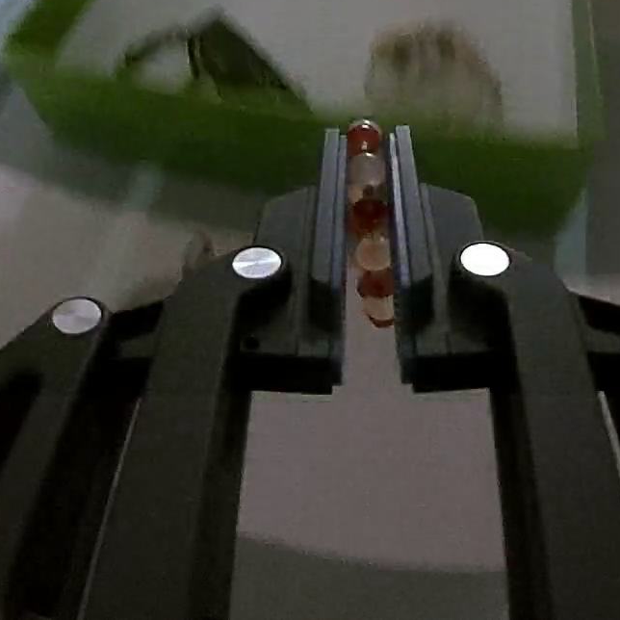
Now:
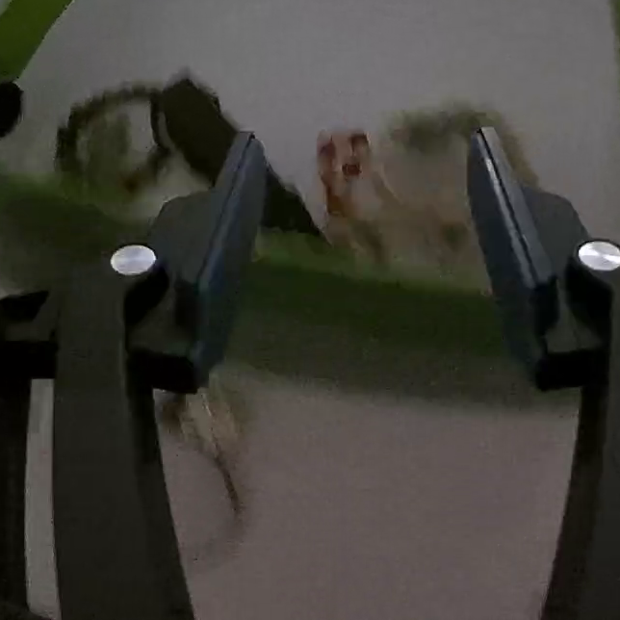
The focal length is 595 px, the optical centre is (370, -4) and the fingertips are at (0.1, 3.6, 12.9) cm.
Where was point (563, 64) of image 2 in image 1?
out of view
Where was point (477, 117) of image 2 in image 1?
[452, 34]
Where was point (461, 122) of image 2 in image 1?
[442, 44]
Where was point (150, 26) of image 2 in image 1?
out of view
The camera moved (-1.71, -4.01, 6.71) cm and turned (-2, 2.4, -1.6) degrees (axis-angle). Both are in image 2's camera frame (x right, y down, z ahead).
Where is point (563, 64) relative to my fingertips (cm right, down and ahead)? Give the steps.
Match in image 1: out of view, so can't triangulate
Depth ≈ 27.4 cm
Right of the camera ≈ 9.3 cm
Down from the camera ≈ 3.3 cm
From the fingertips = (right, down, depth) − fingertips = (9.3, 3.3, 27.4) − (0.1, 3.6, 12.9) = (9.2, -0.3, 14.5) cm
Between the fingers? no
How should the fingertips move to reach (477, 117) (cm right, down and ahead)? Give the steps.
Match in image 1: (452, 34)
Lens distortion: small
Corrected for the turn = (452, 34) rotated by (2, -2.4, 1.6) degrees = (426, 15)
Disparity in y = 15 − 117 = -102 px
Pixels from centre = 15 − (-4) = 19 px
Depth = (focal length × move down − pixels from centre × move ahead) / disparity = (595 × (-4.01) − 19 × 6.71) / (-102) = (-2385.95 − 127.49) / (-102) = -2513.44 / (-102) = 24.6 cm
Right of the camera ≈ 4.5 cm
Down from the camera ≈ 5.2 cm
From the fingertips = (right, down, depth) − fingertips = (4.5, 5.2, 24.6) − (0.1, 3.6, 12.9) = (4.4, 1.6, 11.7) cm
Between the fingers? no
